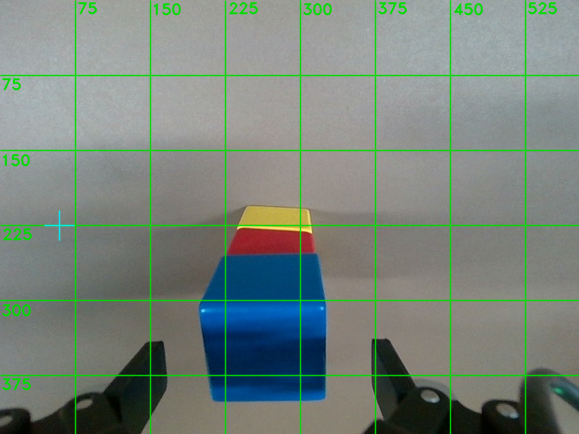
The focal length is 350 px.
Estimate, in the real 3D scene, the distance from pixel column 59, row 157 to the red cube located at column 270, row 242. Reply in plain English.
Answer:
Straight line: 18.2 centimetres.
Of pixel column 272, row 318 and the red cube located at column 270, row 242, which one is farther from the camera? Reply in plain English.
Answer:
The more distant is the red cube located at column 270, row 242.
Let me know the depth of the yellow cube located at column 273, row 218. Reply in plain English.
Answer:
It's about 24.7 centimetres away.
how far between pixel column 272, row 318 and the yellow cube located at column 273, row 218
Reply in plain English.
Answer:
12.0 centimetres or so.
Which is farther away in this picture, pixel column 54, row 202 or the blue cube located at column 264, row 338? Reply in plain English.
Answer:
Looks like pixel column 54, row 202.
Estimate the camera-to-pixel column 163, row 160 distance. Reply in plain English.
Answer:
Pixel column 163, row 160 sits about 26.1 centimetres away.
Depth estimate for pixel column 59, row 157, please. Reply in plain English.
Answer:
It's about 26.1 centimetres away.
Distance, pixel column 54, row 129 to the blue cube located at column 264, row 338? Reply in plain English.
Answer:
approx 23.1 centimetres
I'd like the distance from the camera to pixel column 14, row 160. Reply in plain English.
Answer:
26.2 centimetres, roughly.
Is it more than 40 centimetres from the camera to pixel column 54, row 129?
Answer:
No.
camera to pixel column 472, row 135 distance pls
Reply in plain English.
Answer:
The depth is 25.5 centimetres.
